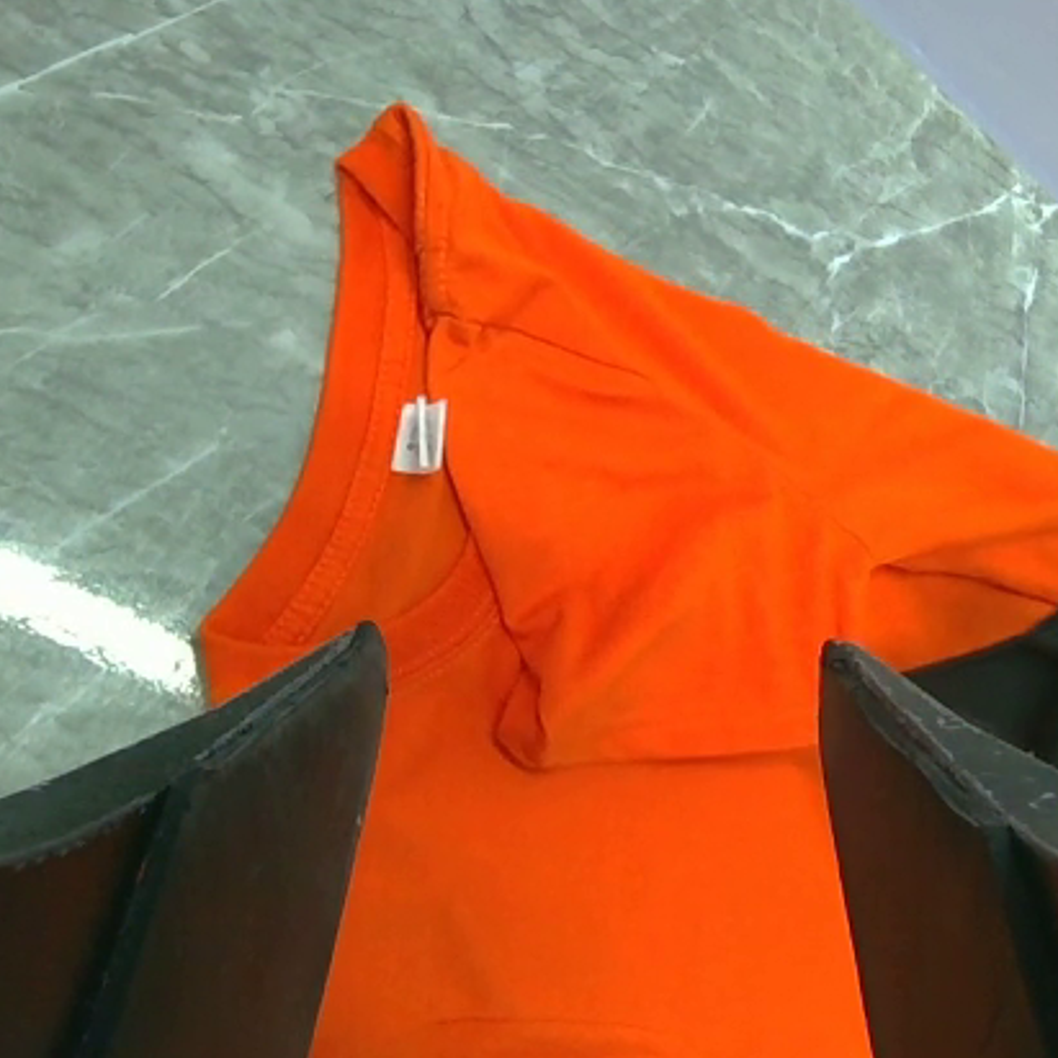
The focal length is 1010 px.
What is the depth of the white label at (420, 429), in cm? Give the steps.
Physical size ≈ 2.6 cm
Opposite edges: (416, 471), (424, 397)
Apparent size = √((424 − 416)² + (471 − 397)²) = 74 px
Distance = focal length × physical size ÷ apparent size = 1010 × 2.6 ÷ 74 = 35.5 cm
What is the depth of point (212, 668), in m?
0.303
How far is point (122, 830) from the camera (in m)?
0.077
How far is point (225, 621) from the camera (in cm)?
31.0
